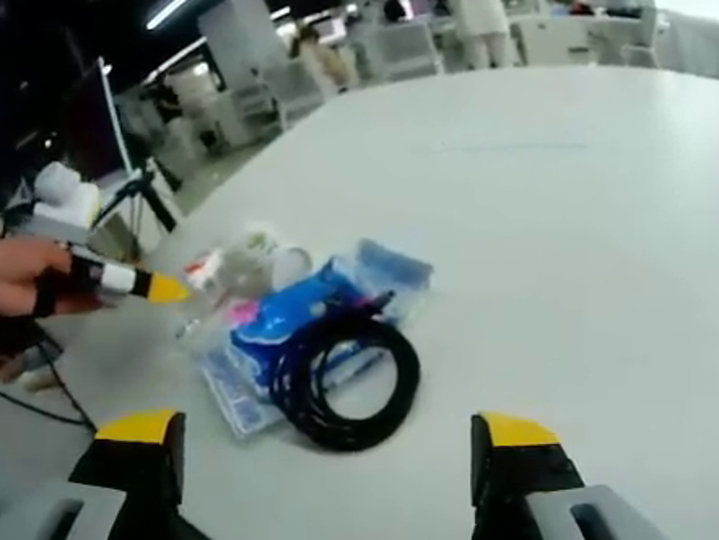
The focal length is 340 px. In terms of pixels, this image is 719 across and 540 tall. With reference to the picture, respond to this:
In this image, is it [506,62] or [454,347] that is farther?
[506,62]

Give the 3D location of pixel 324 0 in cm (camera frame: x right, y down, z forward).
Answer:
(-26.9, -275.2, 273.1)

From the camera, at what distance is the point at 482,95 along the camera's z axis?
692 millimetres

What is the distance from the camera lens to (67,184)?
0.227m

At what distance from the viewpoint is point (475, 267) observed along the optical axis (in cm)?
31.2

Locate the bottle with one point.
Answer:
(225, 274)

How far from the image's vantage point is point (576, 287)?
0.254 m

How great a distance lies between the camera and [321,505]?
18.7cm

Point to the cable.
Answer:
(344,368)

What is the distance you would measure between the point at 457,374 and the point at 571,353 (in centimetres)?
8.9

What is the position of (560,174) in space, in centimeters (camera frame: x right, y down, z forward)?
(26.2, -11.6, 37.7)

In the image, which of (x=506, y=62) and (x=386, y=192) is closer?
(x=386, y=192)

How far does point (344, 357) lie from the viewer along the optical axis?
0.863 ft

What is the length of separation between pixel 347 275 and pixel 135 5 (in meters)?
4.960

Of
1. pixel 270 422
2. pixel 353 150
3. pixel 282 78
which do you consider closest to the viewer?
pixel 270 422

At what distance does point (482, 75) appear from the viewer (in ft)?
2.718

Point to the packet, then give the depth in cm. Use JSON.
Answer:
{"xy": [270, 332], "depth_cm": 29.3}

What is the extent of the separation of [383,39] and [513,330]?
2.677 meters

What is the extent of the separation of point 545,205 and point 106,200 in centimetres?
65.9

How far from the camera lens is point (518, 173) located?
40.6 centimetres
